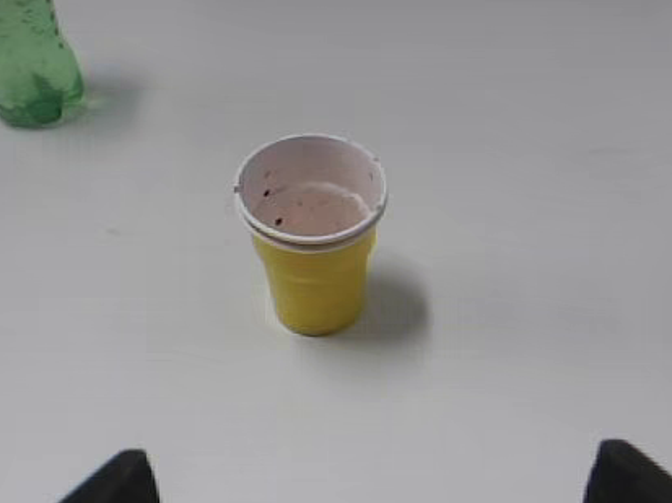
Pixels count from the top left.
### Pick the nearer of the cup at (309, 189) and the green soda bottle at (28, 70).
The cup.

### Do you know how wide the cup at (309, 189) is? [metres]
Roughly 0.059 m.

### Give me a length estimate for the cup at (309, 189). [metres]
Roughly 0.092 m.

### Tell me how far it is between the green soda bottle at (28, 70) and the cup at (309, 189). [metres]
Roughly 0.202 m.

